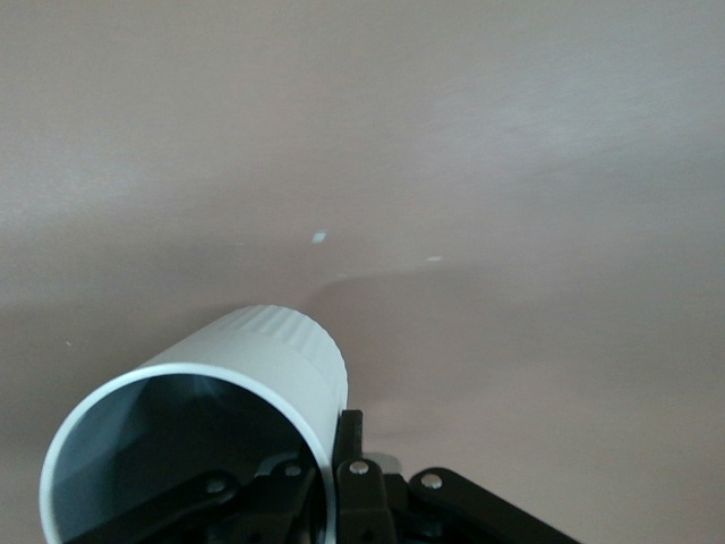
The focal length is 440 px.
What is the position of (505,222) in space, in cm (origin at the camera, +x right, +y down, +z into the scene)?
(8.2, -3.0, 25.4)

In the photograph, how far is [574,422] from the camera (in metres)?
0.275

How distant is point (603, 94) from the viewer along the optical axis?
240mm

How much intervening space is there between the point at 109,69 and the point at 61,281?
12.9cm

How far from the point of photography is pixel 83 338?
0.894 ft

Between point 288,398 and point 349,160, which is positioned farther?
point 349,160

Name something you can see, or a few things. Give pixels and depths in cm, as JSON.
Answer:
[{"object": "mug", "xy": [203, 424], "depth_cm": 18.9}]

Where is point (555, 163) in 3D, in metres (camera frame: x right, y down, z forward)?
(0.108, -0.062, 0.247)

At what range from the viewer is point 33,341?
27.3 cm

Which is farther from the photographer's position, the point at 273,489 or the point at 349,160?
the point at 349,160

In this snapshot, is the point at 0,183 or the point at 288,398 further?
the point at 0,183

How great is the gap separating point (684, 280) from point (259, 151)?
10.26 inches

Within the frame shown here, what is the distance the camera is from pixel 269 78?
0.798 ft

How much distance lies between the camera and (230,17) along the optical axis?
0.238m

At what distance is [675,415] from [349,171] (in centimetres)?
25.3

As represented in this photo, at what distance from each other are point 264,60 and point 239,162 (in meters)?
0.058

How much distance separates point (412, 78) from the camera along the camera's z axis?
241mm

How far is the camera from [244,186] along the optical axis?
25.4cm
